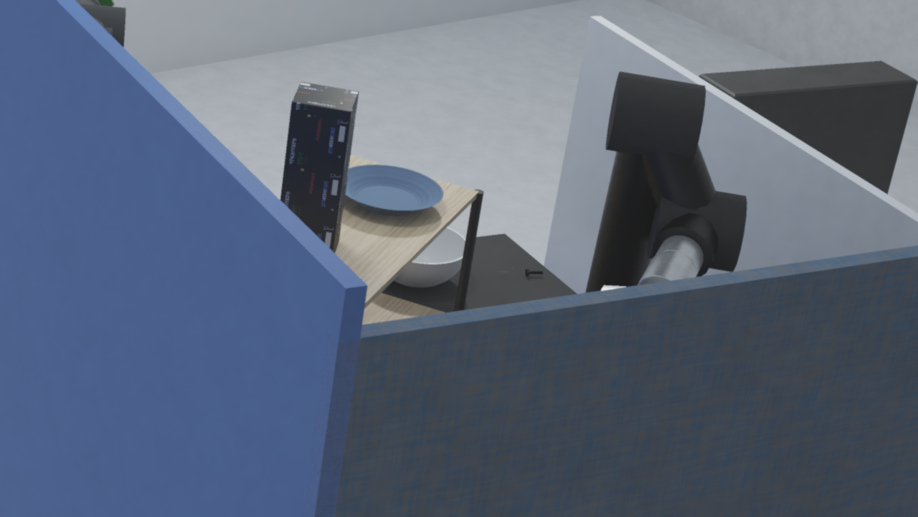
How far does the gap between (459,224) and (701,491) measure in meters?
3.021

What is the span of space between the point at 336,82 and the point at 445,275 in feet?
9.401

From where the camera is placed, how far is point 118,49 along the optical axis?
1.893 m

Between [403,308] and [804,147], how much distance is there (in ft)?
2.056

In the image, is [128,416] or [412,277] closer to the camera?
[128,416]

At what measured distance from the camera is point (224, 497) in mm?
1751

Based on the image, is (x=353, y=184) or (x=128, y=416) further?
(x=353, y=184)

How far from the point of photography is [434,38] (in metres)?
6.099

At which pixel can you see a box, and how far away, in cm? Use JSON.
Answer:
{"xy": [319, 157], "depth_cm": 234.0}

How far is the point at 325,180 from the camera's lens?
2353mm

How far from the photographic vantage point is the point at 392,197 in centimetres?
260.9

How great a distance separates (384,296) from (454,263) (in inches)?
4.59

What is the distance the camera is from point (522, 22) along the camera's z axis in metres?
6.376

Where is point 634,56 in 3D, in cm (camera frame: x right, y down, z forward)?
(27.0, -31.0, 289.0)

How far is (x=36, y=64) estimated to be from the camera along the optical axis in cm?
207.1

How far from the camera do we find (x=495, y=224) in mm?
4865

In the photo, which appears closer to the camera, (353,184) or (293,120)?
(293,120)

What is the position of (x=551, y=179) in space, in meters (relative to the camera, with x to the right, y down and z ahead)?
(0.254, -0.217, 5.186)
